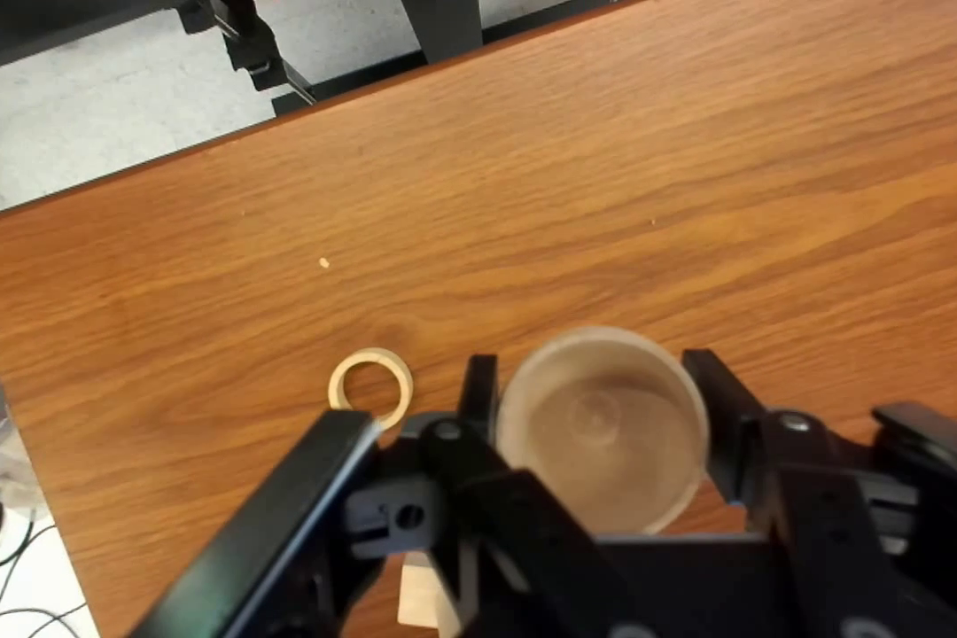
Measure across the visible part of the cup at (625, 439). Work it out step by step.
Actual size ≈ 4.9 cm
Opposite edges: (528, 356), (692, 496)
Apparent size = √((692 − 528)² + (496 − 356)²) = 216 px
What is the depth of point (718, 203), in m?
0.314
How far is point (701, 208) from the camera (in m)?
0.315
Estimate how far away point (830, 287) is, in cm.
31.7
